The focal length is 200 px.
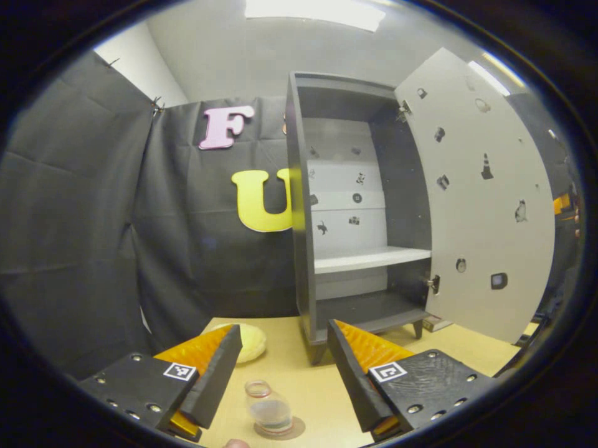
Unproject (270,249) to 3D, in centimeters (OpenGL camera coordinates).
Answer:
(-12.2, -12.4, -84.4)

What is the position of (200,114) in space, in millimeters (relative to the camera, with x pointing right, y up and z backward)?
(-560, 735, -887)

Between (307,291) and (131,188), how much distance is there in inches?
37.07

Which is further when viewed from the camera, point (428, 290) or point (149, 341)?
point (149, 341)

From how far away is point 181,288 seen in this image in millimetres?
759

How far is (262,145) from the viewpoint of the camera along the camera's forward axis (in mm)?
923

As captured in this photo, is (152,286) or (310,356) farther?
(152,286)

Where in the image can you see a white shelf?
[370,258]

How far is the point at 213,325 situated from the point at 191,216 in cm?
56.8

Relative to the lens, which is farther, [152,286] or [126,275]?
[152,286]

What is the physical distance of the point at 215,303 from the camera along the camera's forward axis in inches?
31.25

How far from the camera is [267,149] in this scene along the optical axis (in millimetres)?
923

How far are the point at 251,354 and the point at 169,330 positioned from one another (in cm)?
61.5

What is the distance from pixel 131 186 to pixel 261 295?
34.47 inches

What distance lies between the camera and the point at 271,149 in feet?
3.035

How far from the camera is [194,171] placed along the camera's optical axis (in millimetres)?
837

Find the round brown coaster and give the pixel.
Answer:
(298, 427)

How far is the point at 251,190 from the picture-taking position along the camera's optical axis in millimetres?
858

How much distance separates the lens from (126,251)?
62.6cm
